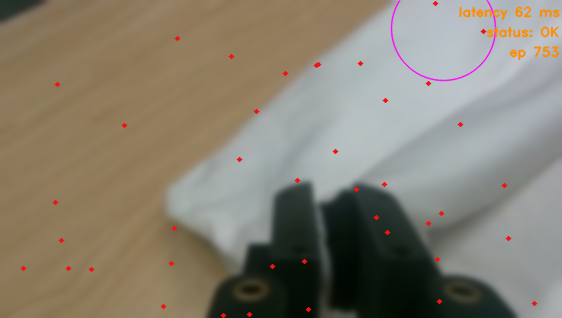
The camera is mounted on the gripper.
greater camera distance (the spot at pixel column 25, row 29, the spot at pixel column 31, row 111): The spot at pixel column 25, row 29
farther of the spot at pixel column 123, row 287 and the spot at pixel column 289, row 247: The spot at pixel column 123, row 287
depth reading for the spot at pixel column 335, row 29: 13 inches
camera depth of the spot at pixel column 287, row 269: 3 inches
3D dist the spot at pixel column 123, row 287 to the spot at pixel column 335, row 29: 9 inches
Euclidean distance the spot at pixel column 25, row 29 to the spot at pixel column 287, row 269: 18 inches
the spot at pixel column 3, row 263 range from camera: 8 inches
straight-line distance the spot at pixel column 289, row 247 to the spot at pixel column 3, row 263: 8 inches
